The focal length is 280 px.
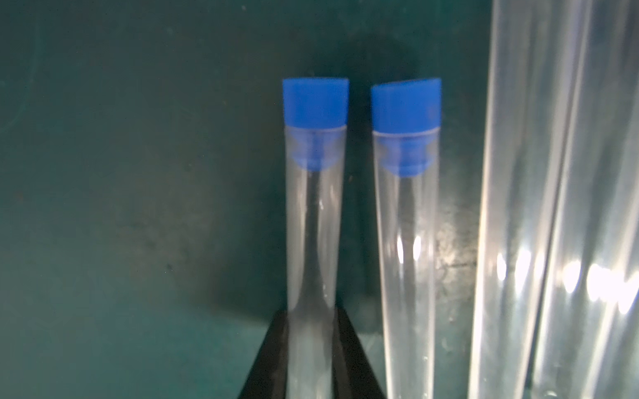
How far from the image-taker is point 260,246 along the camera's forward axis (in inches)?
3.44

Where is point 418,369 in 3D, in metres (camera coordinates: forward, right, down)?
(0.096, 0.032, 0.052)

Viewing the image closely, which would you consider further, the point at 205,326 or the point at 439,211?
the point at 205,326

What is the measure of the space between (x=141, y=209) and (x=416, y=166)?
0.268ft

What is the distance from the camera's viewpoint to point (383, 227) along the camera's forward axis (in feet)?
0.266

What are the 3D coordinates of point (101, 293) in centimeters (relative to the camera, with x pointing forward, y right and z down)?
(9.7, -7.6, 3.1)

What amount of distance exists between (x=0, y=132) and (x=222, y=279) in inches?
3.06

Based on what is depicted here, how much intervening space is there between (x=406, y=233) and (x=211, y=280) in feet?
0.209

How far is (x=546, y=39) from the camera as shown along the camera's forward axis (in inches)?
2.44

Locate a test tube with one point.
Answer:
(312, 234)

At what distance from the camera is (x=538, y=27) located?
0.201 ft

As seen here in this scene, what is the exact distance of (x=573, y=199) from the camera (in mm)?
75

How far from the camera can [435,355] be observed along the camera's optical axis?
9.8cm

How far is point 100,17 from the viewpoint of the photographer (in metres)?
0.066

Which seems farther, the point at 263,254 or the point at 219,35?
the point at 263,254

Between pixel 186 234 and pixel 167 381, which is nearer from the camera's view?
pixel 186 234

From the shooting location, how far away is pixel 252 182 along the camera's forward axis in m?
0.080
